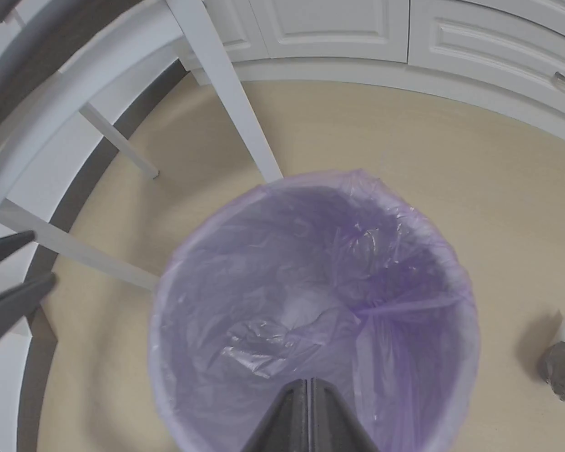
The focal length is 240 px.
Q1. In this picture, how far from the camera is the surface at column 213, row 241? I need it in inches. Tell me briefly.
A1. That's 6.8 in.

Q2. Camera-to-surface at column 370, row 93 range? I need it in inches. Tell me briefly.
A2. About 23.3 in.

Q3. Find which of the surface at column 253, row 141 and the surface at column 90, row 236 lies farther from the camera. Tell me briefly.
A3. The surface at column 90, row 236 lies farther out.

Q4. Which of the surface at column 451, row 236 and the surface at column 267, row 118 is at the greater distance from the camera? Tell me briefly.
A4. The surface at column 267, row 118.

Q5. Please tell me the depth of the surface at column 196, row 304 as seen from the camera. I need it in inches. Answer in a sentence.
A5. The camera is 6.8 in from the surface at column 196, row 304.

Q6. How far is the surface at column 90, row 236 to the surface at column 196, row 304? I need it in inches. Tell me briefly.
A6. Around 31.0 in, point to point.

